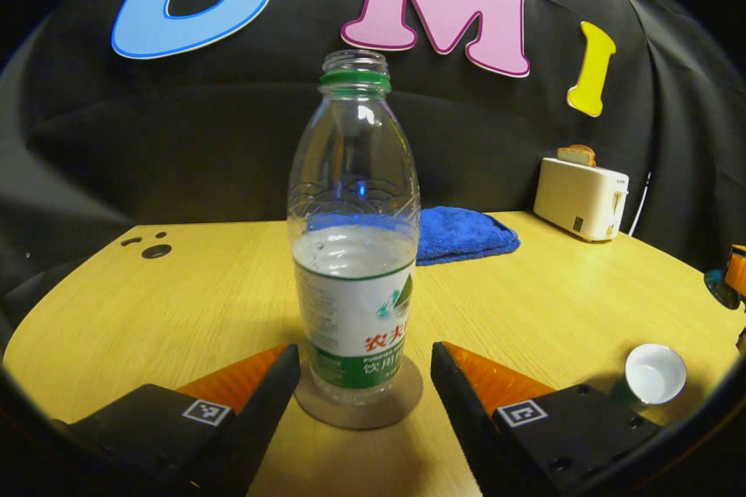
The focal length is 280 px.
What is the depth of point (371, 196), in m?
0.107
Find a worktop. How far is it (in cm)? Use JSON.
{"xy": [178, 314], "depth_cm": 23.3}
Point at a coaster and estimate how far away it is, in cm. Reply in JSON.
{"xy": [358, 414], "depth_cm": 15.2}
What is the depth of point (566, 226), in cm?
47.9
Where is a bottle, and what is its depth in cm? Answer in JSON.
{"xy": [354, 253], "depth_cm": 11.0}
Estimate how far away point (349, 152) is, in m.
0.104
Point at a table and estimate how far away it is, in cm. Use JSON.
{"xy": [549, 305], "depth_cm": 27.2}
